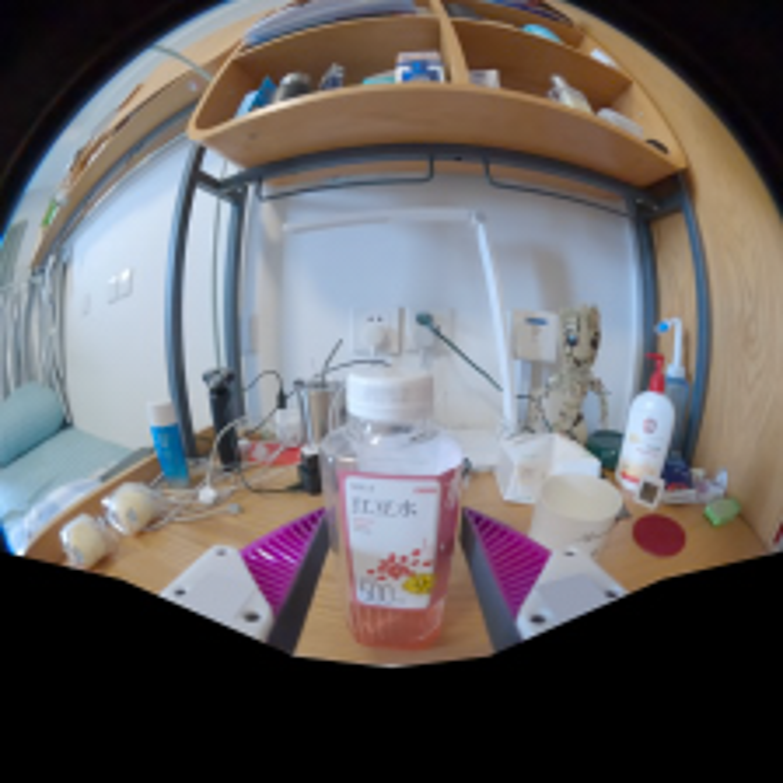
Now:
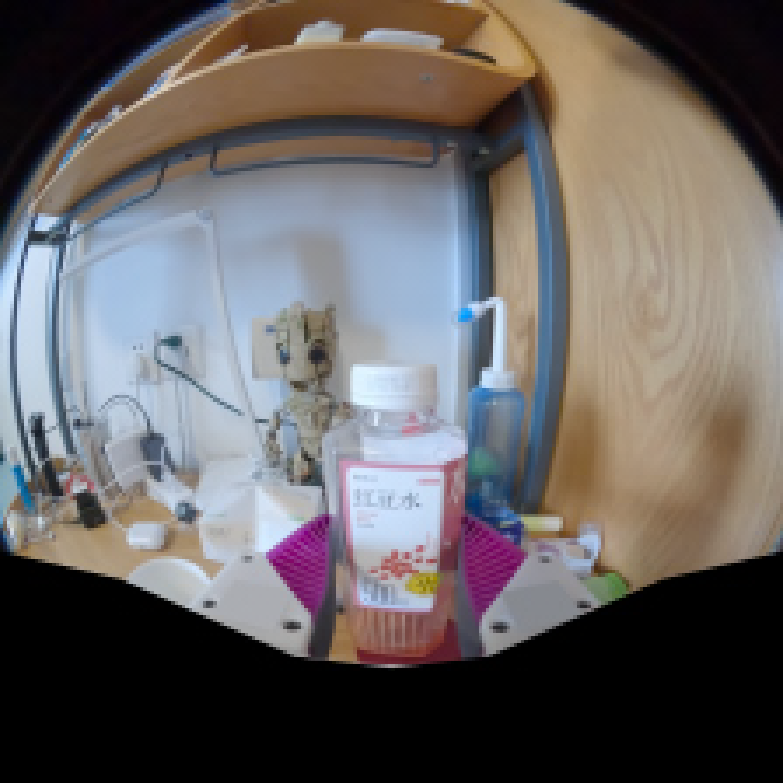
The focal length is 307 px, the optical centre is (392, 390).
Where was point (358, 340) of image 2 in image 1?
hidden
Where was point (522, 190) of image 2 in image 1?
[679, 243]
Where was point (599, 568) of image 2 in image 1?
[727, 494]
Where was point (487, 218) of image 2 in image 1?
[651, 254]
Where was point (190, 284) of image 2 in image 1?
[440, 271]
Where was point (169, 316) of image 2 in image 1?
[414, 296]
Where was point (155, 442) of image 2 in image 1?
hidden
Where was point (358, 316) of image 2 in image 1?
hidden
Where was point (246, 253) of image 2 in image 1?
[493, 254]
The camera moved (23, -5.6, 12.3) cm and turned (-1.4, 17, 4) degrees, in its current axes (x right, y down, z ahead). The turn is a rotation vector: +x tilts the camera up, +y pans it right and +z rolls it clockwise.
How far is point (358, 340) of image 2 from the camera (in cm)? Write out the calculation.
Match in image 1: hidden, so can't triangulate
Estimated depth ≈ 44.5 cm
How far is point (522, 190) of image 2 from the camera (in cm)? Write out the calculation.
Match in image 1: (679, 243)
Lens distortion: too large to triangulate
Estimated depth ≈ 30.6 cm
